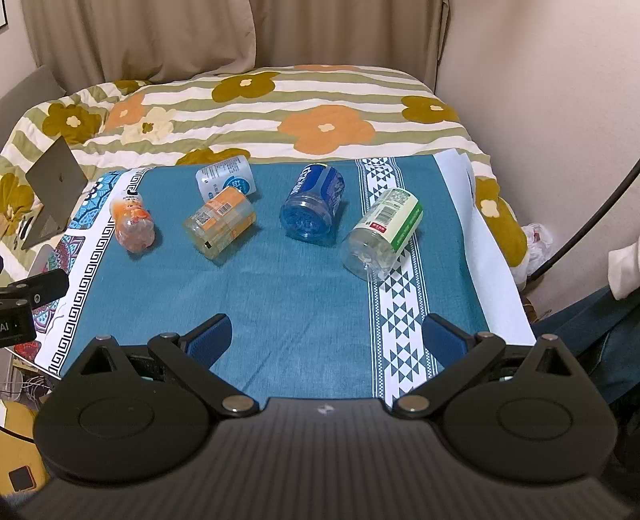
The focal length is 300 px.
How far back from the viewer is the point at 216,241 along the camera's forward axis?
33.9 centimetres

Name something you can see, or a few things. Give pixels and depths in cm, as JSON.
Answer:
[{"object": "green-labelled cup", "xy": [384, 234], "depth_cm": 31.7}, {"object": "orange-printed cup", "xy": [134, 222], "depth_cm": 33.5}, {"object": "blue cup", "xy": [314, 202], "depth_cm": 34.4}, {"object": "orange-labelled cup", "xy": [220, 226], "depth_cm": 33.9}, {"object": "white-labelled cup", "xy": [226, 180], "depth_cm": 38.3}]

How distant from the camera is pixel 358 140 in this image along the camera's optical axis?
2.717 feet

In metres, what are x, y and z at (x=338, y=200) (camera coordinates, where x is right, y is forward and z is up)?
(0.018, 0.383, 0.064)

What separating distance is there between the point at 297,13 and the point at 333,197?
1254 millimetres

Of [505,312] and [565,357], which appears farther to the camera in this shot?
[505,312]

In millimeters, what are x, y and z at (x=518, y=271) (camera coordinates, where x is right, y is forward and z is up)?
(429, 559, -49)

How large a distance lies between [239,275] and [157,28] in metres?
1.464

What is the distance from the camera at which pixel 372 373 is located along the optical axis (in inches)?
11.30

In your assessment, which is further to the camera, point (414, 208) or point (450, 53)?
point (450, 53)

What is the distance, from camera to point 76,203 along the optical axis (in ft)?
2.298

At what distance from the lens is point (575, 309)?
1.105 ft

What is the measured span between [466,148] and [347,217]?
0.574 m

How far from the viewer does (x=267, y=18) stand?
1.078 metres

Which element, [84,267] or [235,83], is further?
[235,83]

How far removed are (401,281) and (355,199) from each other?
0.482ft

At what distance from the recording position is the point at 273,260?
1.210ft

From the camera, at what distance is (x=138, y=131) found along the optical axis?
3.023ft
